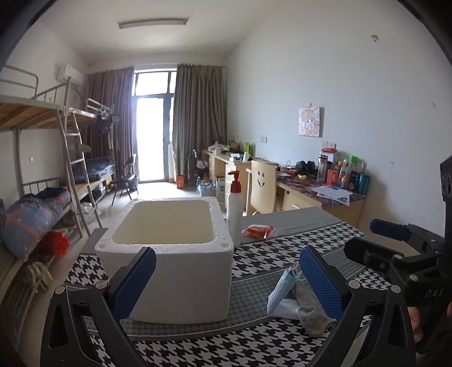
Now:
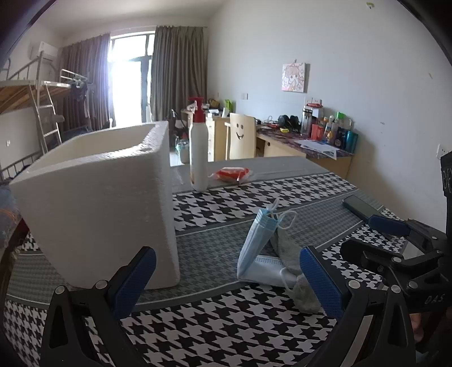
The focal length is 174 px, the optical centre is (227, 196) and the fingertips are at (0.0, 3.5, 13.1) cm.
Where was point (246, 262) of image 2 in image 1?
[274, 304]
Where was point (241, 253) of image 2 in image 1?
[270, 298]
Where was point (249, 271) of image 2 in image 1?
[276, 309]
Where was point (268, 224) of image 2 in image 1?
[290, 280]
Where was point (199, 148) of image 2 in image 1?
[235, 212]
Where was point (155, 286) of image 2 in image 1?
[209, 321]
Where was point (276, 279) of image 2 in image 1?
[293, 314]
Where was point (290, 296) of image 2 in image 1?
[303, 326]
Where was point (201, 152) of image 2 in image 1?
[236, 216]
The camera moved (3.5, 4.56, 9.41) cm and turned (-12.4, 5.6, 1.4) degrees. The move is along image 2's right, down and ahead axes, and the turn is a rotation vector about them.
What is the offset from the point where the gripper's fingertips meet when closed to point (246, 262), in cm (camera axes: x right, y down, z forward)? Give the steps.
In image 1: (274, 304)
Lens distortion: too large to triangulate
Depth by eye ~ 19.1 cm
Right of the camera ~ 2.3 cm
Down from the camera ~ 7.7 cm
Offset = (right, down, depth) - fingertips = (2.3, 7.7, 19.1) - (0.0, 3.5, 13.1) = (2.3, 4.2, 6.0) cm
Is that point where the fingertips would close? no
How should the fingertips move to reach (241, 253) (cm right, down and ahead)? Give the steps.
In image 1: (270, 298)
Lens distortion: too large to triangulate
Depth by eye ~ 20.3 cm
Right of the camera ~ 1.8 cm
Down from the camera ~ 6.9 cm
Offset = (right, down, depth) - fingertips = (1.8, 6.9, 20.3) - (0.0, 3.5, 13.1) = (1.8, 3.4, 7.2) cm
Is that point where the fingertips would close? no
